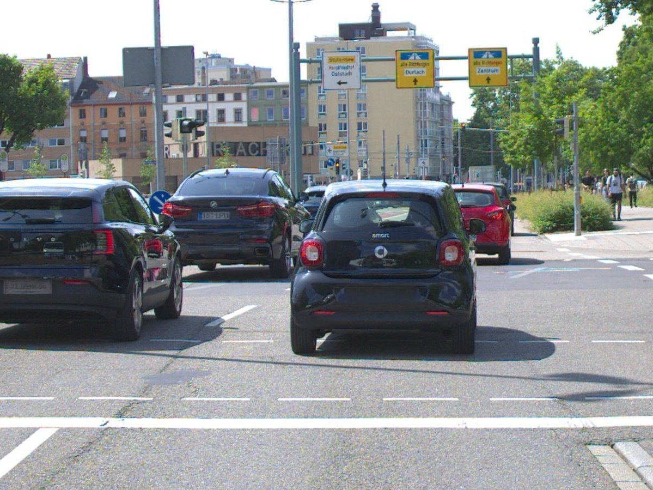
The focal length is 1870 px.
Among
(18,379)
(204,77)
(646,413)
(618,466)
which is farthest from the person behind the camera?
(204,77)

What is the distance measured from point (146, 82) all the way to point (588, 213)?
13.9 metres

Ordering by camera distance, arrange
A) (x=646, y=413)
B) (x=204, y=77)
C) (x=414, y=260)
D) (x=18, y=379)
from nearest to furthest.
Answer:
(x=646, y=413) < (x=18, y=379) < (x=414, y=260) < (x=204, y=77)

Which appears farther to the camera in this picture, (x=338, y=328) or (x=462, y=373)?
(x=338, y=328)

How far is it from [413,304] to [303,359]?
1.09 meters

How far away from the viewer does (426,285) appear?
15896 mm

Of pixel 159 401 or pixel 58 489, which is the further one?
pixel 159 401

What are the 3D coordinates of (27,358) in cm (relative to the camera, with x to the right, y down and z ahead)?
(-258, 97, 1622)

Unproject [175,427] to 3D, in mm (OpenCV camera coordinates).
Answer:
(-946, 1128, 11709)

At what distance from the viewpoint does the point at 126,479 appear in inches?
379

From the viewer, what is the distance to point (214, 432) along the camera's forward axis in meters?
11.4

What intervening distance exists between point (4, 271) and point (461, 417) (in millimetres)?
6040

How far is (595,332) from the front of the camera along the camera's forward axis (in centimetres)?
1889

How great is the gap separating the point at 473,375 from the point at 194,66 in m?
31.5

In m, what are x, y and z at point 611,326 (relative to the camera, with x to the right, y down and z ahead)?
(2.97, 0.85, 19.41)

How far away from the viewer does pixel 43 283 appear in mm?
16763

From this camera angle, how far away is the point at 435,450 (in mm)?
10739

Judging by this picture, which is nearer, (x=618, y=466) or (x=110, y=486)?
(x=110, y=486)

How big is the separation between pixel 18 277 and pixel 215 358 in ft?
6.73

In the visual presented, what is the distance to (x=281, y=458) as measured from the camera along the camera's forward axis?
10487 millimetres

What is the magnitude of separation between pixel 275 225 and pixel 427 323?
12.1 m

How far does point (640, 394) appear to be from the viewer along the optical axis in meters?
13.5

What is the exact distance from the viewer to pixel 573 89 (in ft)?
203
